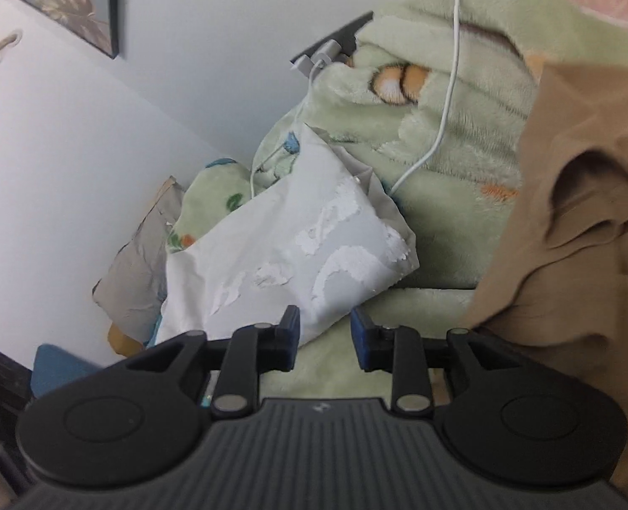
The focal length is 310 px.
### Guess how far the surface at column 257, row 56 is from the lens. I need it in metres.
0.643 metres

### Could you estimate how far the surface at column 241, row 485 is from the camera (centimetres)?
3.7 centimetres

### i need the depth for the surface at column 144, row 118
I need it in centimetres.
122.3 centimetres

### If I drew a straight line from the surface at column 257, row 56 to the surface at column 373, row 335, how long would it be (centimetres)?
76.1 centimetres

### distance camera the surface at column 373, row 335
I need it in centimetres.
10.1 centimetres

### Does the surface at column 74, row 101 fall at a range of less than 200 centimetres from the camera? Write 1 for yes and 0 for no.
1

